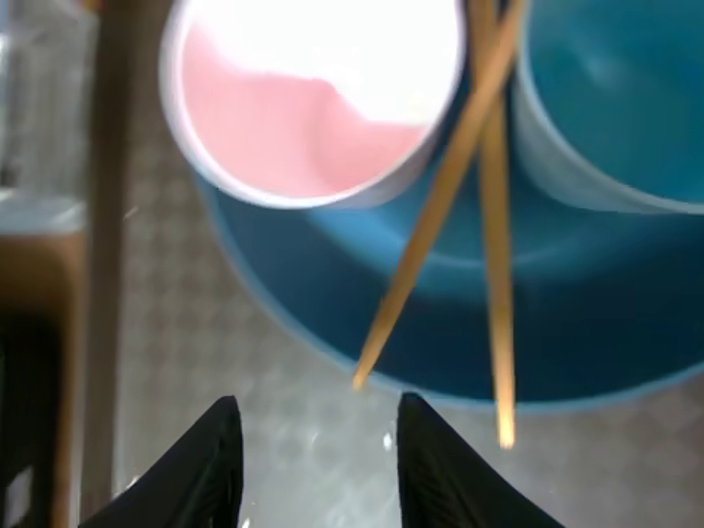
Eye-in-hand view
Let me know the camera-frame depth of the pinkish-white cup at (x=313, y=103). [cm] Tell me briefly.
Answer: Depth: 13.0cm.
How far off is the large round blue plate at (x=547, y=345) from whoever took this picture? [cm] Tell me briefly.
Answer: Maybe 16.4cm.
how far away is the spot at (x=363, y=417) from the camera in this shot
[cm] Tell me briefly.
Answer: Roughly 20.2cm from the viewpoint.
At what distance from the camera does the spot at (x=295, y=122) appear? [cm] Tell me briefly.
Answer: It's about 12.9cm away.
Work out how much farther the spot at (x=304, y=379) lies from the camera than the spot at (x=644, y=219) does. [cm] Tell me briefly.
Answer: The gap is 3.1cm.
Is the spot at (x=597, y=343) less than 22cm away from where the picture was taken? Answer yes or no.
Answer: Yes.
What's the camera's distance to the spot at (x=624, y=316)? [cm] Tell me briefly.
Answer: Close to 16.1cm.
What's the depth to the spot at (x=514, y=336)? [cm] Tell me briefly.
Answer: About 17.2cm.
